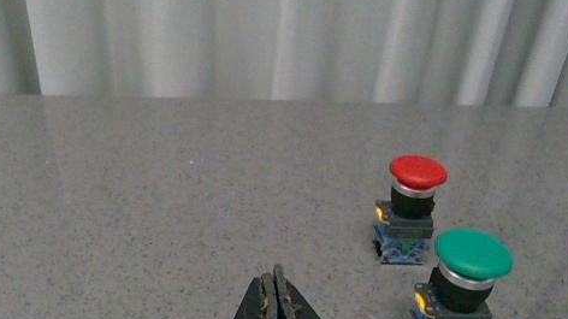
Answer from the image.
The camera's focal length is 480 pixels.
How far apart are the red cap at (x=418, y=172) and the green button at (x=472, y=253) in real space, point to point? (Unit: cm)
Approximately 8.9cm.

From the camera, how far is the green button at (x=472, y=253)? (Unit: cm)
Around 24.8cm.

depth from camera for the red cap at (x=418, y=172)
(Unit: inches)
Depth: 12.8in.

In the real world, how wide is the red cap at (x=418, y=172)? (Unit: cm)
Close to 3.6cm.

